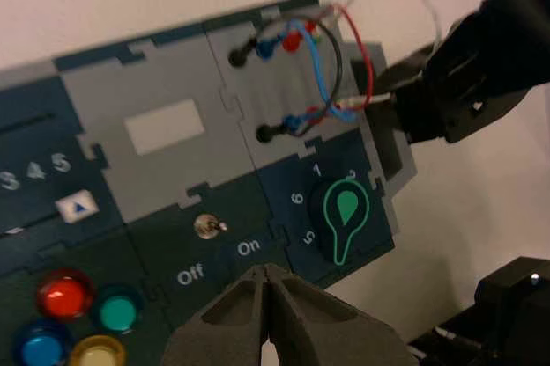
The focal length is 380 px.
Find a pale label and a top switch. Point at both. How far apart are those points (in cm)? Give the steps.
Pale label: at (165, 127), depth ≈ 25.3 cm
Top switch: at (208, 226), depth ≈ 26.5 cm
Gap in the image plane ≈ 7.2 cm
Depth gap = 26.5 − 25.3 = 1.2 cm
Straight-line distance = √(gap in the image plane² + depth gap²) = √(7.2² + 1.2²) = 7.3 cm
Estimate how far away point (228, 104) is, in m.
0.268
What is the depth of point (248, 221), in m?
0.277
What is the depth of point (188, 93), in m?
0.258
